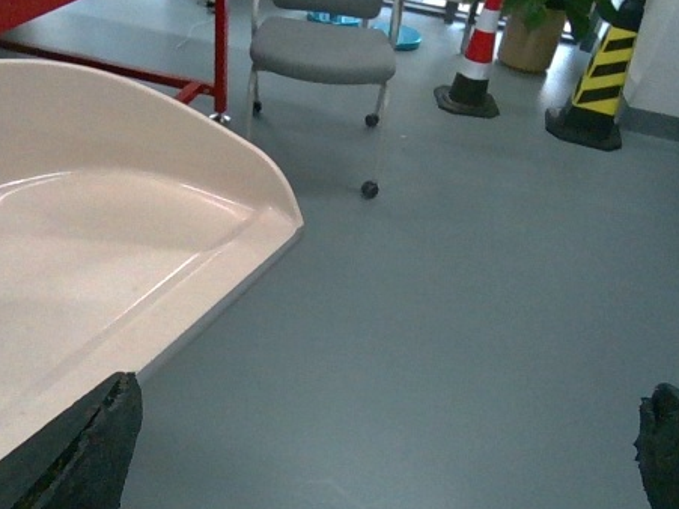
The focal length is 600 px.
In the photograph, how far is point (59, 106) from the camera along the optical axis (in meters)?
0.295

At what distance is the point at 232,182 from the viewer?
299 millimetres

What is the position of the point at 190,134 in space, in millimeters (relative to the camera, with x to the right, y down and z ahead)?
(-74, -59, 296)

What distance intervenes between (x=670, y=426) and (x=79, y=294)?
0.234 m

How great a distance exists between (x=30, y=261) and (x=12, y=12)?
1.090 m

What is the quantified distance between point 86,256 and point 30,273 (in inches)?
0.95

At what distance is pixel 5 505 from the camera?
67 mm

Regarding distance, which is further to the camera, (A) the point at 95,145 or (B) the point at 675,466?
(A) the point at 95,145

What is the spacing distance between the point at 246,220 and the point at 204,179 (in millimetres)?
33

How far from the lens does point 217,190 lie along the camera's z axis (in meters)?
0.302

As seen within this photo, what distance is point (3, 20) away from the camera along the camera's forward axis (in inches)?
43.65

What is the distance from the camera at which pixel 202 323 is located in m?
0.249

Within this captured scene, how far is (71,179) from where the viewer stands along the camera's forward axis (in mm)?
304

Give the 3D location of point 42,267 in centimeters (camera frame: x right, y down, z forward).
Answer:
(-13.4, 0.6, 26.9)

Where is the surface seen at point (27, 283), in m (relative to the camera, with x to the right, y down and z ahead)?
(-0.136, 0.013, 0.261)

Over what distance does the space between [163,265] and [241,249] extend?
37 mm

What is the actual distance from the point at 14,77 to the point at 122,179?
6.9 centimetres

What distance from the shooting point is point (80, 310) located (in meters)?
0.254

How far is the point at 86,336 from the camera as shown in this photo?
0.244 m
